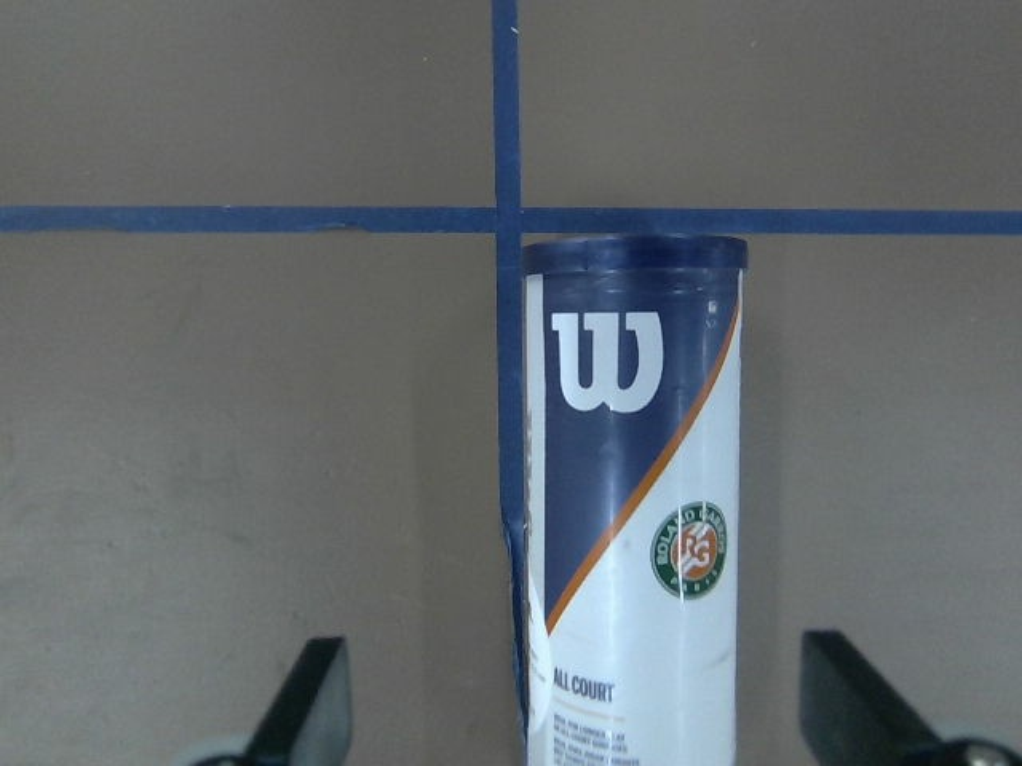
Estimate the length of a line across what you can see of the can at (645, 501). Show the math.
Real size ≈ 6.9 cm
Edges: (526, 501), (736, 501)
Size in the image = 736 − 526 = 210 px
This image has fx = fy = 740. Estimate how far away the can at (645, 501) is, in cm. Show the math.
Depth = focal length × real size ÷ size in the image = 740 × 6.9 ÷ 210 = 24.3 cm
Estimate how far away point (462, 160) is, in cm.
29.0
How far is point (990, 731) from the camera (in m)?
0.321
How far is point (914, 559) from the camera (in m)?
0.313
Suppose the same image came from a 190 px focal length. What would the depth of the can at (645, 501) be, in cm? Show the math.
Depth = focal length × real size ÷ size in the image = 190 × 6.9 ÷ 210 = 6.2 cm
